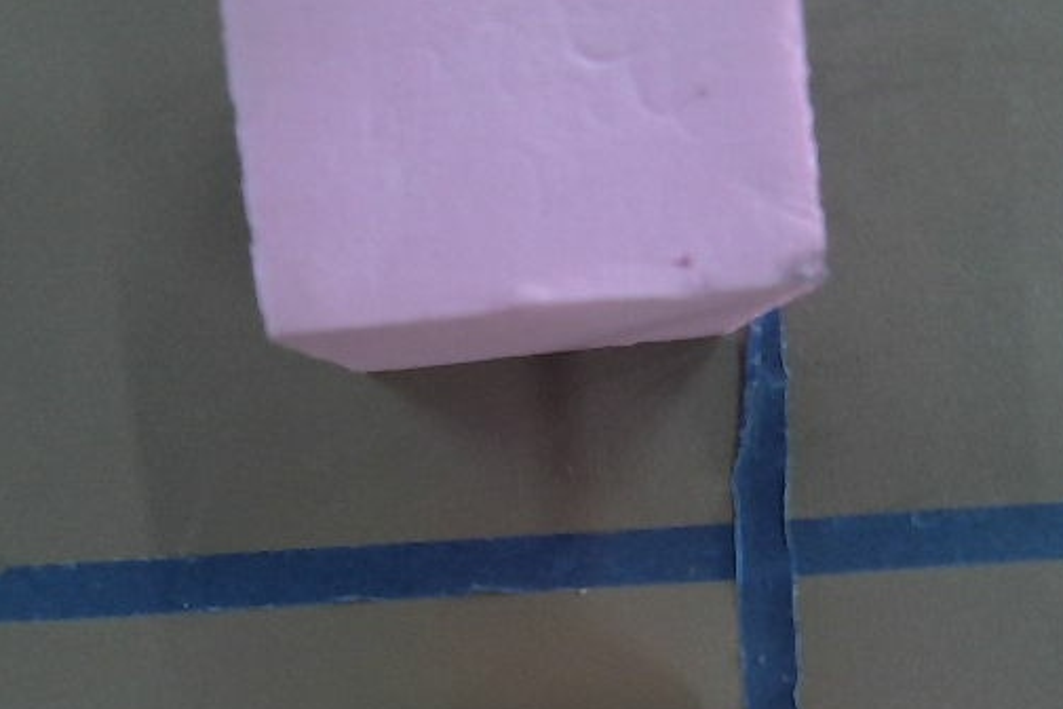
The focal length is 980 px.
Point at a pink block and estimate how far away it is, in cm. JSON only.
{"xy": [488, 174], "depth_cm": 10.6}
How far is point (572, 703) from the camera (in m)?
0.17
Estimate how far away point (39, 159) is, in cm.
16.4
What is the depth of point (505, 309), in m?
0.11
